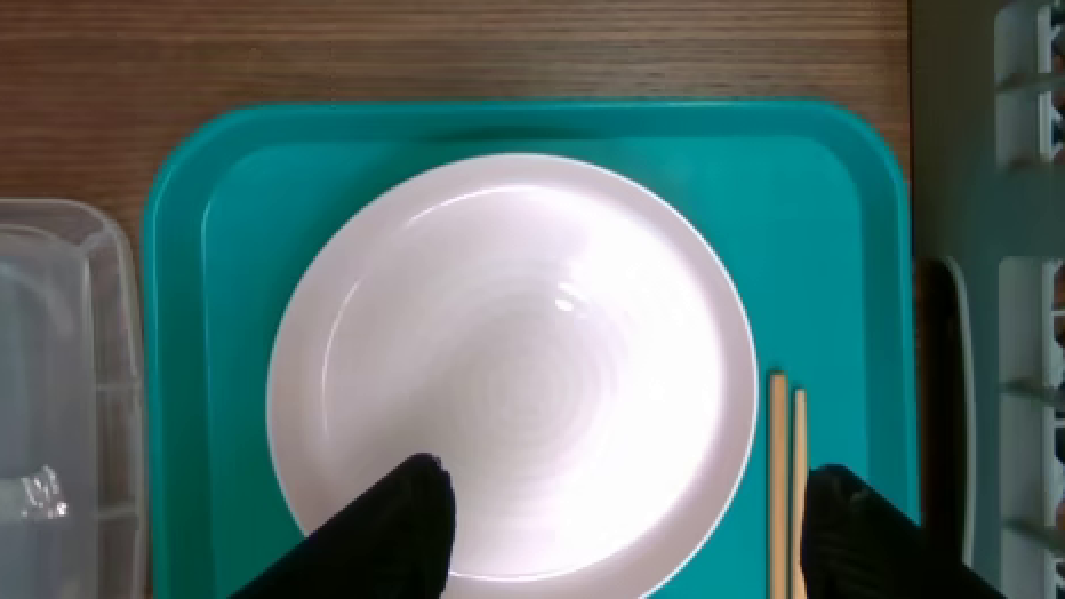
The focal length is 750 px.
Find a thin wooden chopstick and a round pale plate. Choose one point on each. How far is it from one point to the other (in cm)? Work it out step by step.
Thin wooden chopstick: pixel (798, 403), depth ≈ 31.9 cm
Round pale plate: pixel (515, 332), depth ≈ 29.8 cm
Gap in the image plane ≈ 12.3 cm
Depth gap = 31.9 − 29.8 = 2.1 cm
Total distance = √(gap in the image plane² + depth gap²) = √(12.3² + 2.1²) = 12.5 cm
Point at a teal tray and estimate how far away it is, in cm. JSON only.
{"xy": [778, 172], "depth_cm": 32.2}
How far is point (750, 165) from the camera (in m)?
0.320
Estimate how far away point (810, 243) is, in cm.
32.4
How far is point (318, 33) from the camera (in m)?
0.293
